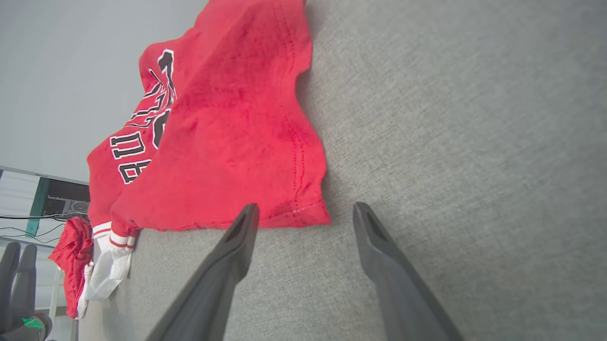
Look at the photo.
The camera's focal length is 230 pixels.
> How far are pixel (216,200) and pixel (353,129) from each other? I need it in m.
0.111 m
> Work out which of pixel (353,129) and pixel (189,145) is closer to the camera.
pixel (353,129)
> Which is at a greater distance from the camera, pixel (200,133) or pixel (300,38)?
pixel (200,133)
